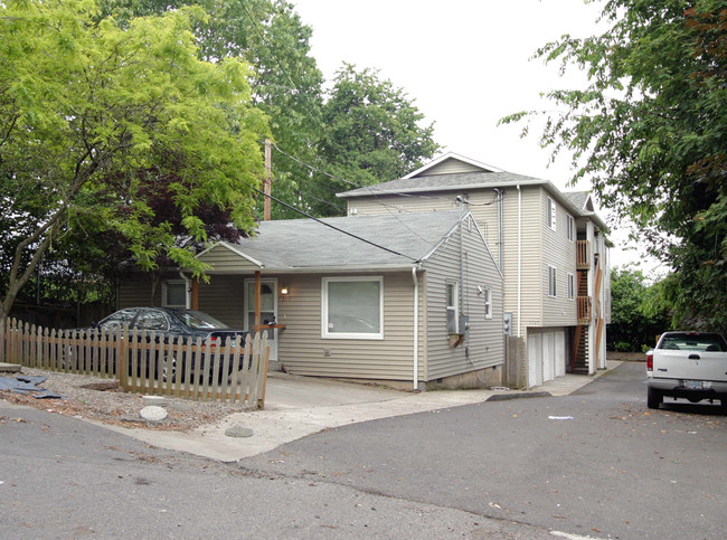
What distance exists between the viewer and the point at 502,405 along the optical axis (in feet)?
48.6

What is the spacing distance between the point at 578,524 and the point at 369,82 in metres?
44.0

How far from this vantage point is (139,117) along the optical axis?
13680 millimetres

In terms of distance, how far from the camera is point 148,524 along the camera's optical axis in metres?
4.91

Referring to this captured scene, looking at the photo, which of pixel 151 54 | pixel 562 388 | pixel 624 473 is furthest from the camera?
pixel 562 388

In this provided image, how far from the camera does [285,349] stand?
17750 mm

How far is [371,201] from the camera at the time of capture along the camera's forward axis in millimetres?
30031

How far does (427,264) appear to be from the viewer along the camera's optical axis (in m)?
16.8

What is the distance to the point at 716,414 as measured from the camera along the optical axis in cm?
1467

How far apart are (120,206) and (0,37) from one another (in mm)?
4610

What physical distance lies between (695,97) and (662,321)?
3352 centimetres

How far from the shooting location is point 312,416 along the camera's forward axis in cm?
1106

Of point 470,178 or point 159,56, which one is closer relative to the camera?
point 159,56

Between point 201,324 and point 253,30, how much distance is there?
873 inches

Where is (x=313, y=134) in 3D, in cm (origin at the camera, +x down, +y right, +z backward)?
(-780, -287, -3850)

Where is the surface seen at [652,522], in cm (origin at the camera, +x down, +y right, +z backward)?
(218, 249, -576)

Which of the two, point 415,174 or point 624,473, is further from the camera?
point 415,174

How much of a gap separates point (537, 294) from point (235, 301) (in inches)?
538

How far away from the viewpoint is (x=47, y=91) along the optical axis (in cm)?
1222

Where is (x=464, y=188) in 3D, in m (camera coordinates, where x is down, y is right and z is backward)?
(-3.41, 4.22, -27.88)

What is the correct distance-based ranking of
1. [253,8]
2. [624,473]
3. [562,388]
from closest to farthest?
[624,473]
[562,388]
[253,8]

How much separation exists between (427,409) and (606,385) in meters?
18.9
